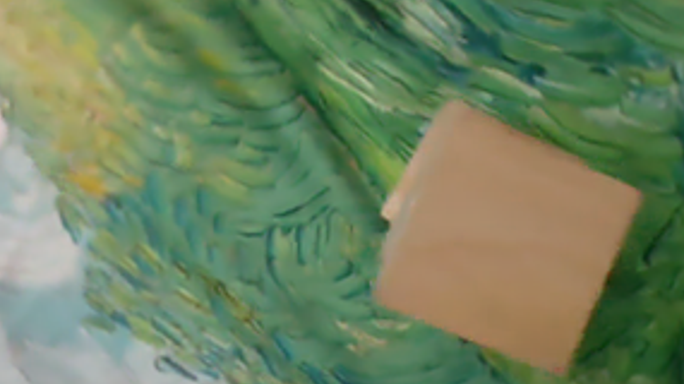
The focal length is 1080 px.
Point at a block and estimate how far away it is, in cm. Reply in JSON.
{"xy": [507, 217], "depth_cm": 30.7}
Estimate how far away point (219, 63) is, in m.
0.526
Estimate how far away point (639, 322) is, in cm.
54.9
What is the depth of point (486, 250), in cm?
30.8
